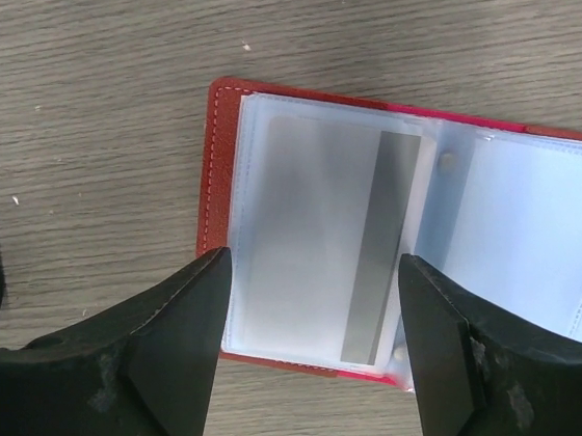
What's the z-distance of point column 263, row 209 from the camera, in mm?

around 153 mm

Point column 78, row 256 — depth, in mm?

around 177 mm

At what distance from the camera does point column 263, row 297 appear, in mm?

around 163 mm

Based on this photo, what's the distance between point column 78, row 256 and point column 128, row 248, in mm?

around 21 mm

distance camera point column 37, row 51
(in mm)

around 156 mm

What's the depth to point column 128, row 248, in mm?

around 173 mm

